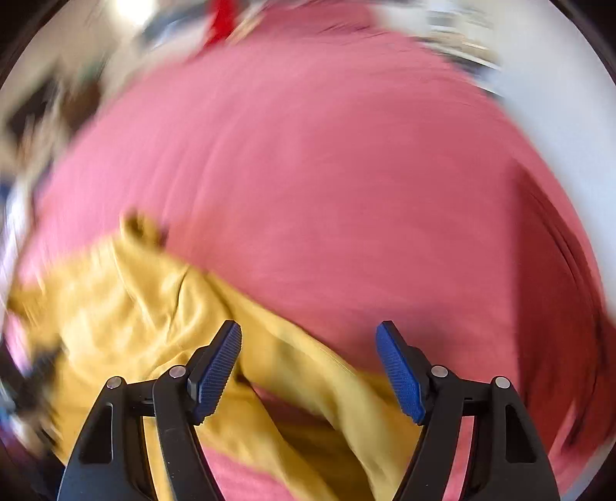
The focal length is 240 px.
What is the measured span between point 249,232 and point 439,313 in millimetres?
143

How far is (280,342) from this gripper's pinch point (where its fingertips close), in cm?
2.2

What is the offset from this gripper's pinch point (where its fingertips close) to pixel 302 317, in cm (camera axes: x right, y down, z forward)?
(-0.5, -0.3, 1.2)

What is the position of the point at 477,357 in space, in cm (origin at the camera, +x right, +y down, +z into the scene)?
(11.0, 6.1, 11.6)

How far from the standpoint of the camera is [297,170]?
7.66 inches

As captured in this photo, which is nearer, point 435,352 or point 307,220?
point 435,352

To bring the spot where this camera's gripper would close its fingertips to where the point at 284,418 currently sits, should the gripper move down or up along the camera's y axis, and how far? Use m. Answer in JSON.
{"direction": "down", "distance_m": 0.060}

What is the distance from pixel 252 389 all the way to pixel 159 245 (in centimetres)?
14.2

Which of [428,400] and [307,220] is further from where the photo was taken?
[307,220]

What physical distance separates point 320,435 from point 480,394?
9.5 centimetres

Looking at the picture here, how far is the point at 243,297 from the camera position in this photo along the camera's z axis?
0.490ft

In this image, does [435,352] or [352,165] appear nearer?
[435,352]

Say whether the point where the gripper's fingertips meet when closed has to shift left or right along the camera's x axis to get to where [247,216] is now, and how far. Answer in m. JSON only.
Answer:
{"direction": "left", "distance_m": 0.048}

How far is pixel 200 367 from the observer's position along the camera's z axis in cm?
7.6

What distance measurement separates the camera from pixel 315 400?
0.120 m

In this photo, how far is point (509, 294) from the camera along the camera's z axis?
129 mm

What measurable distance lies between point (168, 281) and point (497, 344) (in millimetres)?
241

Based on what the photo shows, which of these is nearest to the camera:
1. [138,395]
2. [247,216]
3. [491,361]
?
[138,395]

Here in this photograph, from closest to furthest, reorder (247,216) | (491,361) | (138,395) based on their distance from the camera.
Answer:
1. (138,395)
2. (491,361)
3. (247,216)

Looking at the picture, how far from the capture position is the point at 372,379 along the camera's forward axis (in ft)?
0.399

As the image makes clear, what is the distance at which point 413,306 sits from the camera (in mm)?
137

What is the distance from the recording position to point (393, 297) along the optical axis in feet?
0.461

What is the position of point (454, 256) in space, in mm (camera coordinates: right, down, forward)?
(104, -4, 147)

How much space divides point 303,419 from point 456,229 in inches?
6.72

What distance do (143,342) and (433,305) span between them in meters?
0.213

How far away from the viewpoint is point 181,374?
0.236 ft

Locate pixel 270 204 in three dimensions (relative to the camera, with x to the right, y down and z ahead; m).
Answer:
(-0.030, -0.045, 0.180)
